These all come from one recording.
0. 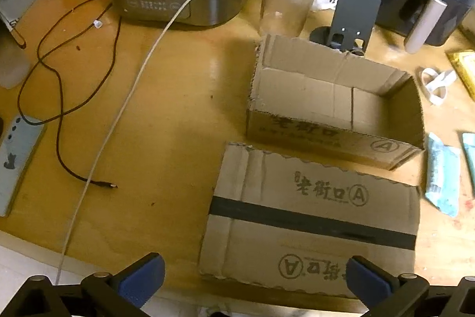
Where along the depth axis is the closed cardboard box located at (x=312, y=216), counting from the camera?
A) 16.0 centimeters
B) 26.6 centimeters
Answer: B
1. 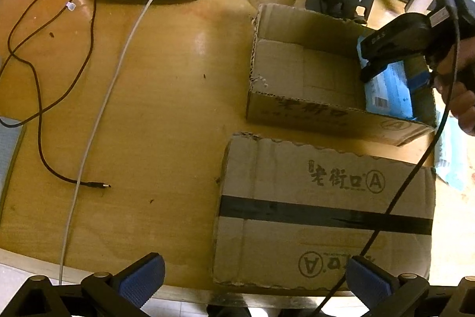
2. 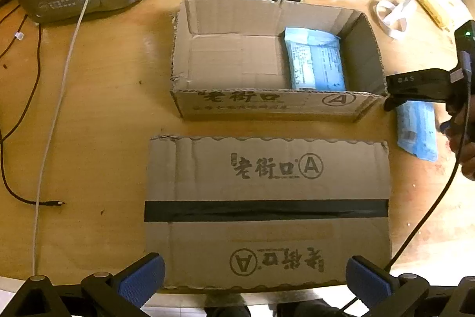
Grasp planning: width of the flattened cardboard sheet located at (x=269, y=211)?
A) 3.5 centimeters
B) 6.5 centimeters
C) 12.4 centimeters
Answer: C
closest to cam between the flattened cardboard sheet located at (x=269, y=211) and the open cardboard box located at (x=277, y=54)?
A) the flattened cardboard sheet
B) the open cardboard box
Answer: A
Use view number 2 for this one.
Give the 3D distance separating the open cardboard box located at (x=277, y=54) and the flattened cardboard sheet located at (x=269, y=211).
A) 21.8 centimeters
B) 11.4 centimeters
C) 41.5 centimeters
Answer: A
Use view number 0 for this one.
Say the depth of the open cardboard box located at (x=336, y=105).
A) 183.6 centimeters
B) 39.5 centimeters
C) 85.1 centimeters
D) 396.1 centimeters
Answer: B
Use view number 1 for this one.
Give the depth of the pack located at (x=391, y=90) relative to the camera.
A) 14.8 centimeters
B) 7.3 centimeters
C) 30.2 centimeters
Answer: C
